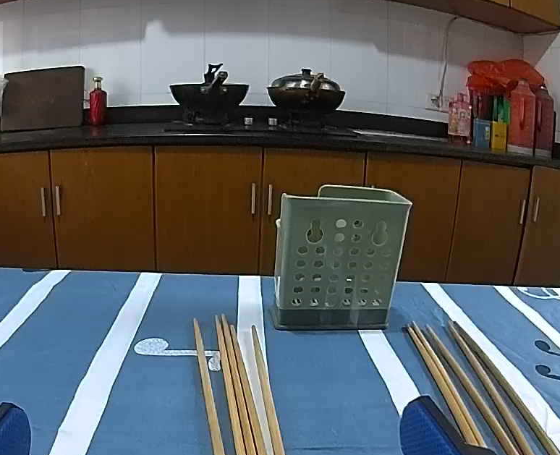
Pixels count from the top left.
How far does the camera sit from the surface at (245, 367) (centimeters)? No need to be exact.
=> 39 cm
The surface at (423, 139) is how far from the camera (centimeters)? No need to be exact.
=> 198 cm
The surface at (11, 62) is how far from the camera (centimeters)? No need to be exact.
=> 183 cm
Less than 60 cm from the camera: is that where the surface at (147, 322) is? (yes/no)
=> Yes
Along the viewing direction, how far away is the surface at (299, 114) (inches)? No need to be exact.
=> 72 in
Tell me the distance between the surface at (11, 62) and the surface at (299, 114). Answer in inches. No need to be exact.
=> 56 in
